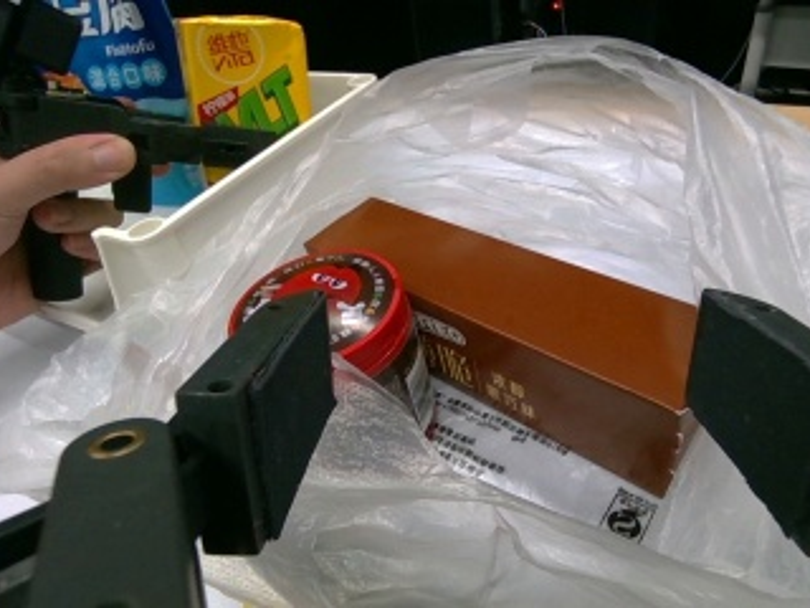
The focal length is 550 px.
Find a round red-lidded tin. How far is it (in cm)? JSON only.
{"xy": [353, 274], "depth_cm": 20.5}
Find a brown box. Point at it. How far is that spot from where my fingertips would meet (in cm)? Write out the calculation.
Where the fingertips would meet: pixel (505, 335), depth ≈ 11.2 cm
Brown box: pixel (563, 343), depth ≈ 19.3 cm
Forward = object depth - fingertip depth = 19.3 - 11.2 = 8.1 cm
Right of the fingertips ≈ 2.7 cm
Down from the fingertips ≈ 0.7 cm
Distance = sqrt(forward^2 + right^2 + down^2) = sqrt(8.1^2 + 2.7^2 + 0.7^2) = 8.6 cm
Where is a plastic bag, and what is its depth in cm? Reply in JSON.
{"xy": [563, 143], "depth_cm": 28.1}
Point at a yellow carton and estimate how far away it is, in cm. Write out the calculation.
Pixel: (241, 51)
Opposite edges: (186, 74), (307, 74)
Span in pixels = 307 - 186 = 121 px
Physical span ≈ 6.6 cm
Distance = focal length * physical span / span in pixels = 550 * 6.6 / 121 = 30.0 cm
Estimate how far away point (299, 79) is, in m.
0.327
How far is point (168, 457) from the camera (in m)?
0.061
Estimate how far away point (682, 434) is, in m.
0.174
